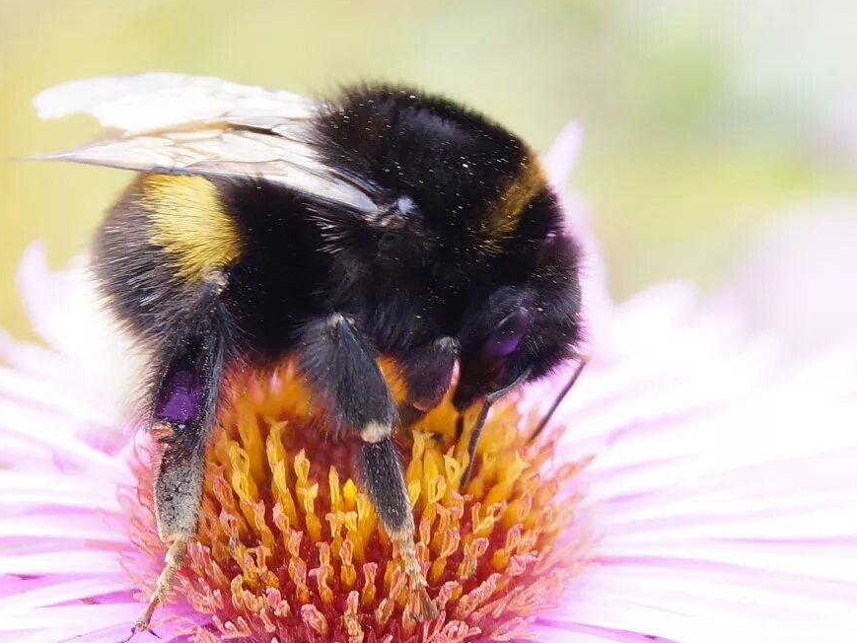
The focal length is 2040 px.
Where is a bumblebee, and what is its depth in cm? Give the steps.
Position in the image: (323, 267)
Edge pixels: (53, 159), (579, 333)
Apparent span = √((579 − 53)² + (333 − 159)²) = 554 px
Actual span ≈ 1.4 cm
Distance from the camera = focal length × actual span / apparent span = 2040 × 1.4 / 554 = 5.2 cm
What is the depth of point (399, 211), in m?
0.05
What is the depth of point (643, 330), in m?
0.07
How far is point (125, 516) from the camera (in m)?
0.06
